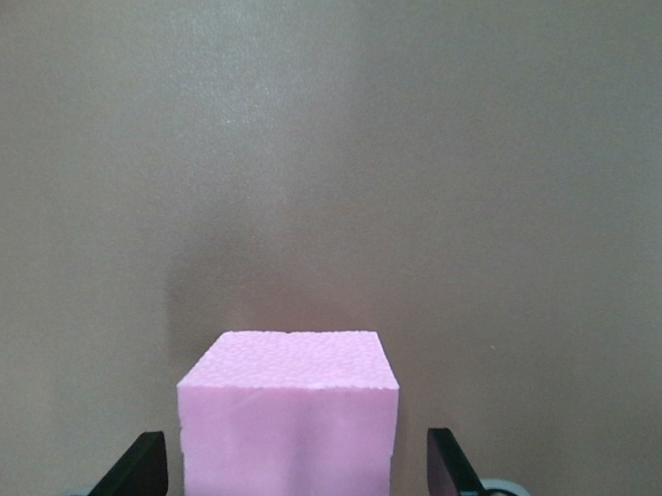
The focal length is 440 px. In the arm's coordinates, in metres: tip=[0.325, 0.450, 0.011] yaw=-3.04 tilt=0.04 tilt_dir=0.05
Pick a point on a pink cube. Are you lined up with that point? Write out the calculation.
Pink cube: pixel (289, 446)
Going straight down, the gripper lands at: (297, 437)
Offset right in the image ≈ 0.002 m
Offset up in the image ≈ 0.018 m, ignoring height (the point only appears below the landing spot because of the viewpoint)
Image right, in the arm's axes = (cos(yaw), sin(yaw)) = (cos(-3.04), sin(-3.04)) = (-0.995, -0.101)
Image up, in the arm's axes = (-sin(yaw), cos(yaw)) = (0.101, -0.995)
Move = offset right * image right + offset up * image up = 0.002 * (-0.995, -0.101) + 0.018 * (0.101, -0.995) = (0.000, -0.018) m
Goal = tip + move = (0.325, 0.450) + (0.000, -0.018) = (0.325, 0.432) m
Distance to move = sqrt(0.000^2 + (-0.018)^2) = 0.018 m
Lined up (within 0.02 m)? 0.018 < 0.02, so yes
